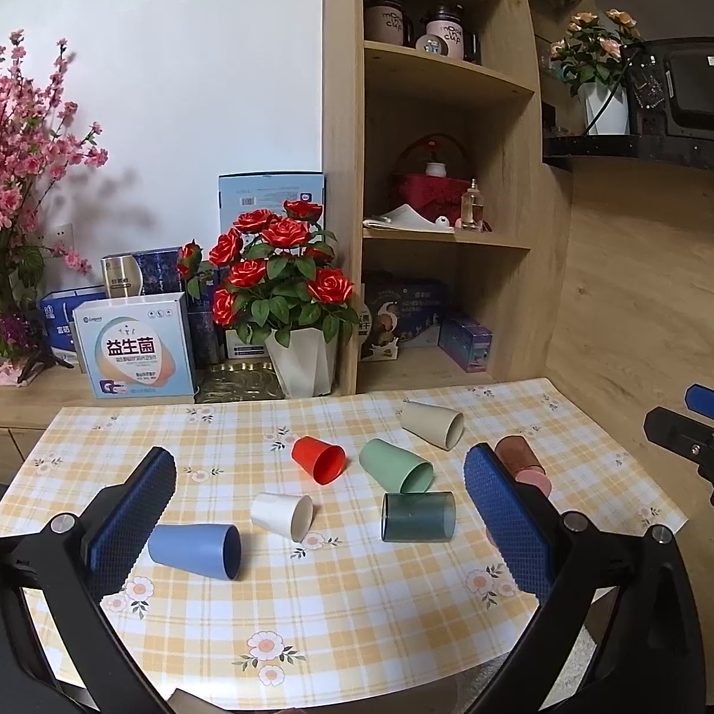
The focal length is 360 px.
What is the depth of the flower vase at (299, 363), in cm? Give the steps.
Actual span ≈ 12.9 cm
Edges: (273, 365), (335, 361)
Apparent span = √((335 - 273)² + (365 - 361)²) = 62 px
Distance = focal length · actual span / apparent span = 360 · 12.9 / 62 = 74.9 cm
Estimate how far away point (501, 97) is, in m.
0.618
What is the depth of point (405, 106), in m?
0.803
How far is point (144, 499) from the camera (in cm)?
8.5
